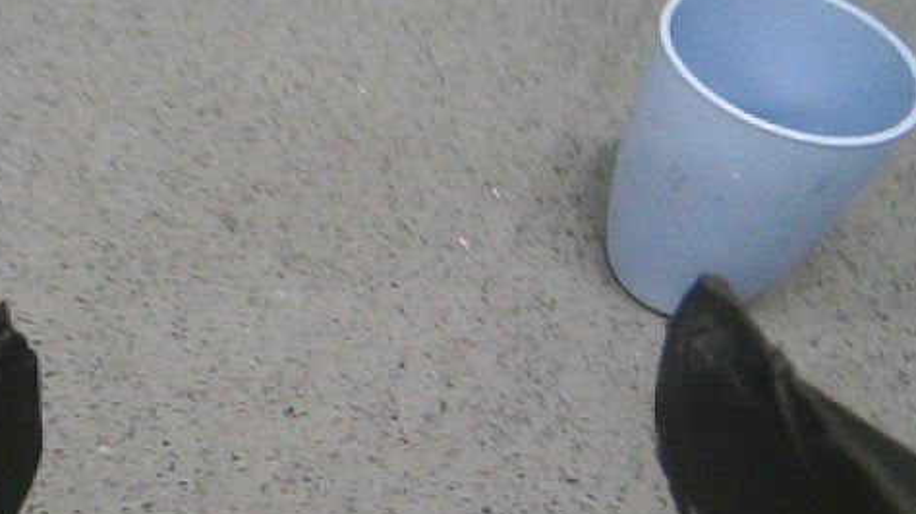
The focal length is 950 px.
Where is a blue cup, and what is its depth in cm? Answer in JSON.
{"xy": [779, 91], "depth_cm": 33.1}
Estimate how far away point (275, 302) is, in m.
0.337
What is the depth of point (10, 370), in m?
0.092
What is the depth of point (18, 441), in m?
0.093
